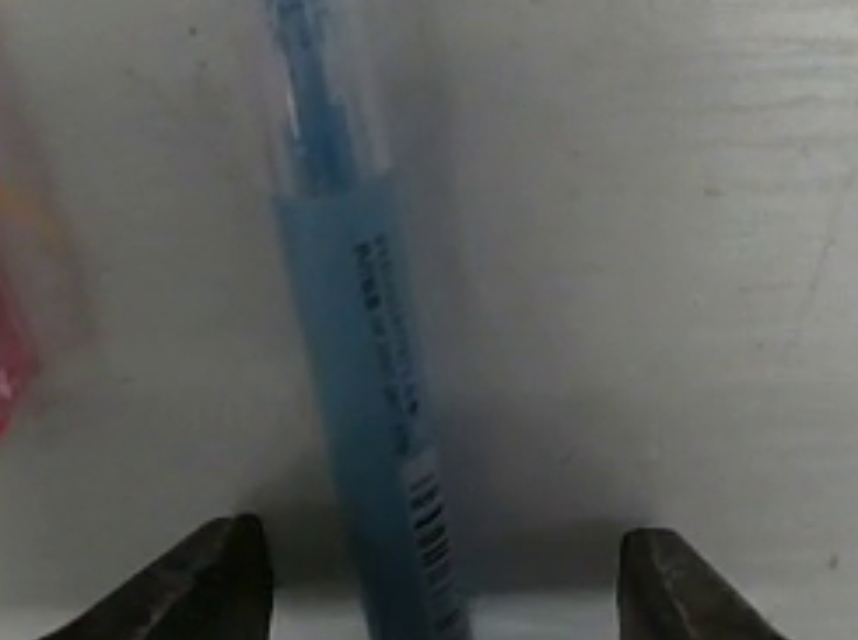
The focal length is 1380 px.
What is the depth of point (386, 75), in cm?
12.3
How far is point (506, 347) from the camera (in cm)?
13.8
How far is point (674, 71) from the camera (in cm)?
12.3
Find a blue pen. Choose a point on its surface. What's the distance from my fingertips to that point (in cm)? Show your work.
Where the fingertips would meet: at (439, 552), depth ≈ 14.9 cm
Blue pen: at (341, 236), depth ≈ 12.6 cm
Ahead = object depth - fingertip depth = 12.6 - 14.9 = -2.3 cm
Right of the fingertips ≈ -0.8 cm
Down from the fingertips ≈ -3.2 cm
Total distance = sqrt(ahead^2 + right^2 + down^2) = sqrt((-2.3)^2 + (-0.8)^2 + (-3.2)^2) = 4.0 cm
